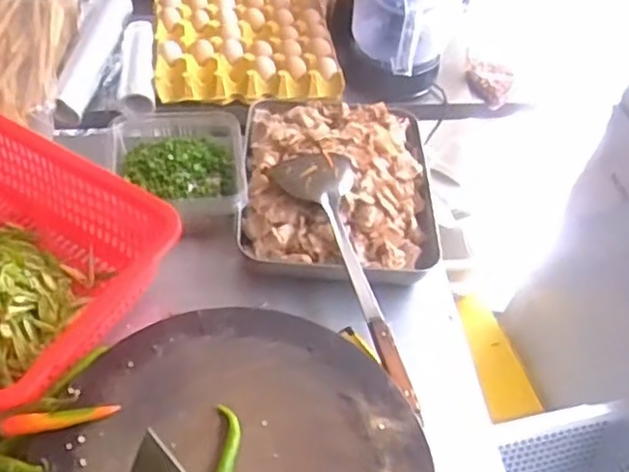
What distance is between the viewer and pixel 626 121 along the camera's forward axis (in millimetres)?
1068

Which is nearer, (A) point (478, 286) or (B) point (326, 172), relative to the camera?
(B) point (326, 172)

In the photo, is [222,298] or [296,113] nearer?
[222,298]

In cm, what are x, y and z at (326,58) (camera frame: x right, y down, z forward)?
(1.9, -29.3, 111.3)

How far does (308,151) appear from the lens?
84.6 centimetres

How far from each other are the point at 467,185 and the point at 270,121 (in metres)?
0.802

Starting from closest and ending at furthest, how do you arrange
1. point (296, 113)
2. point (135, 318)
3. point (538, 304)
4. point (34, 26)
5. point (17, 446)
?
point (17, 446), point (135, 318), point (296, 113), point (34, 26), point (538, 304)

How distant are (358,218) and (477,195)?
33.15 inches

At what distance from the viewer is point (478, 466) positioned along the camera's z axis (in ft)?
2.263

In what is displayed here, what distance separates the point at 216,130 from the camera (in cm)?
88.6

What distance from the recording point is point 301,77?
42.17 inches

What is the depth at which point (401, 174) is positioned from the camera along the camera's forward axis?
86.0 cm

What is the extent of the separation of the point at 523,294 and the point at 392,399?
0.969 m

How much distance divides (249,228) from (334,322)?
0.150m

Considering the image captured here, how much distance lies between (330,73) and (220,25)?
0.215 m

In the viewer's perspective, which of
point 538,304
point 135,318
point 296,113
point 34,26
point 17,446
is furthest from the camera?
point 538,304

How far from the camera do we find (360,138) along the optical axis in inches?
34.63

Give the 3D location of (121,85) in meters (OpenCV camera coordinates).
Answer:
(-0.298, -0.232, 1.031)

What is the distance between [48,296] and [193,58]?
524mm

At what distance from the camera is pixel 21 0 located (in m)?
1.118

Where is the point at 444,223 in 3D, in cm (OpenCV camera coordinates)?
(28.2, -2.6, 146.3)

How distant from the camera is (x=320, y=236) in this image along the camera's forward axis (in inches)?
30.24
